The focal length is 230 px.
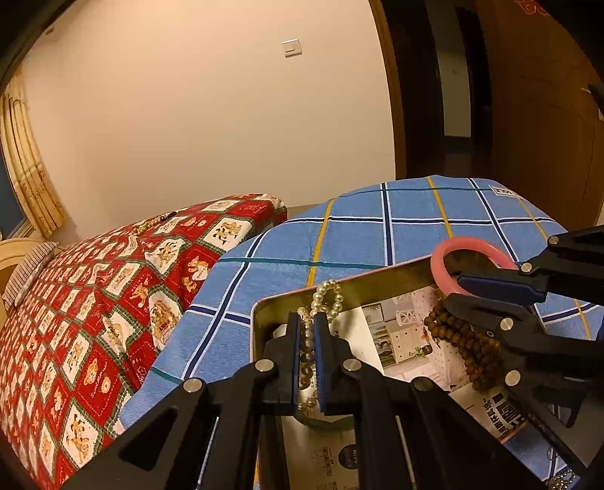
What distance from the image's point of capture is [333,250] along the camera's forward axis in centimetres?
25.3

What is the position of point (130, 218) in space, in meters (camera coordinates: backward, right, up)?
(-1.580, -1.505, 0.353)

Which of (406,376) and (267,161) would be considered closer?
(406,376)

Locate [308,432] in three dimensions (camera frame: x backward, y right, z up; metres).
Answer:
(-0.126, 0.003, -0.117)

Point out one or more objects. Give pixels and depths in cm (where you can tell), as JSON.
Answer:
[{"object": "pearl strand", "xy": [328, 298]}, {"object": "gold-walled tin", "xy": [381, 281], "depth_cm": 17.7}, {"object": "blue checked cloth", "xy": [378, 234], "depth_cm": 26.0}, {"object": "red patterned bedspread", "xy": [94, 320]}]

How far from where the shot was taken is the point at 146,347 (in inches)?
8.37

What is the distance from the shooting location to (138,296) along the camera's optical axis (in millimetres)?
270

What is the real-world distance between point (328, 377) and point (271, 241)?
0.719ft

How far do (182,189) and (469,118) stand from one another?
330.2 cm

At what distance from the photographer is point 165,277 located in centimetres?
29.3

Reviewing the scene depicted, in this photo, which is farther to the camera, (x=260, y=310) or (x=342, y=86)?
(x=342, y=86)

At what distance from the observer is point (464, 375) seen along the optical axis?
0.414 feet

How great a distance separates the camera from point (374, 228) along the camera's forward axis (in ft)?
0.878

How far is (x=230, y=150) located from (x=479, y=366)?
1.400 meters

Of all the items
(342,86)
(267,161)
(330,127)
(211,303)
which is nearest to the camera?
(211,303)

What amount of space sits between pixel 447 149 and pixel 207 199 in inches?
112.28

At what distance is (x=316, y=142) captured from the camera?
44.63 inches

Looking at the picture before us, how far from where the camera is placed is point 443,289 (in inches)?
4.97
